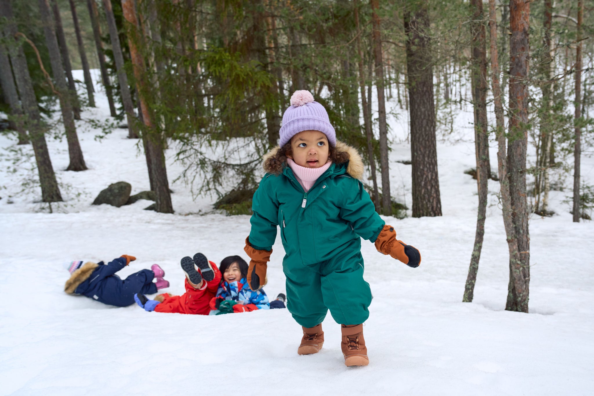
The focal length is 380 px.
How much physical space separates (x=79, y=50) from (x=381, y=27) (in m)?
20.9

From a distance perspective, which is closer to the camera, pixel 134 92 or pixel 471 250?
pixel 471 250

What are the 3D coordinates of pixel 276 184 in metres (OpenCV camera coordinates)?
(-0.13, -0.09, 2.41)

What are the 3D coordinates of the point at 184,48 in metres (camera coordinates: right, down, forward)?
(-2.58, -3.41, 8.70)

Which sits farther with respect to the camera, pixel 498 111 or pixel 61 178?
pixel 61 178

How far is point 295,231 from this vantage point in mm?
2340

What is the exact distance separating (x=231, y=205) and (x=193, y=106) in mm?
2445

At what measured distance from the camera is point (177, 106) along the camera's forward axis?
8305mm

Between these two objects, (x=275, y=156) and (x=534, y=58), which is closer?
(x=275, y=156)

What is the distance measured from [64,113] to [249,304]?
41.2ft

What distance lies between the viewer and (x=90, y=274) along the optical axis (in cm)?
460

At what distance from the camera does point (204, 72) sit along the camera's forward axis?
8.35 m

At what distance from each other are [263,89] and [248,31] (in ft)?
5.56

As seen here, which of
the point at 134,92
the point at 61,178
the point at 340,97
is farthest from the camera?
the point at 134,92

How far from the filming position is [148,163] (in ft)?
42.4

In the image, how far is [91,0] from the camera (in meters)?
20.2

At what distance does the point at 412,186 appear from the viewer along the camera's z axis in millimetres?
9352

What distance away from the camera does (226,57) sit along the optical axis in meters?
7.60

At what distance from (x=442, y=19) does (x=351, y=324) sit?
16.9 ft

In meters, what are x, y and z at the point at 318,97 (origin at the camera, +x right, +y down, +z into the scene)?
(0.48, -2.30, 8.67)

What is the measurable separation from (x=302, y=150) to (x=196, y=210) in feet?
33.7

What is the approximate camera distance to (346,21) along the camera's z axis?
905 cm

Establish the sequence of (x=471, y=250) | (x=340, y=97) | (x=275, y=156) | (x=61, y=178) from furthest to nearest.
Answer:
(x=61, y=178) > (x=340, y=97) > (x=471, y=250) > (x=275, y=156)
